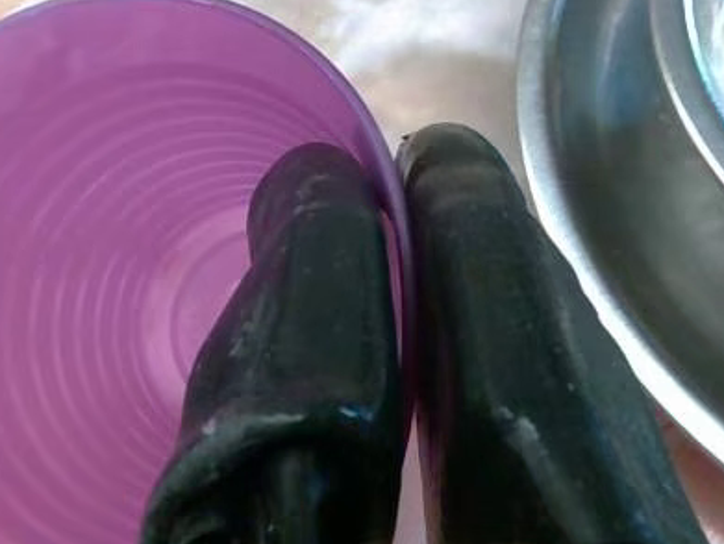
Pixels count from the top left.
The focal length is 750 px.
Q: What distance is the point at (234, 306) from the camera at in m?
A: 0.065 m from the camera.
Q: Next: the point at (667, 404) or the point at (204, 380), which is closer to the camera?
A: The point at (204, 380) is closer.
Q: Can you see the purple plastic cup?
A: yes
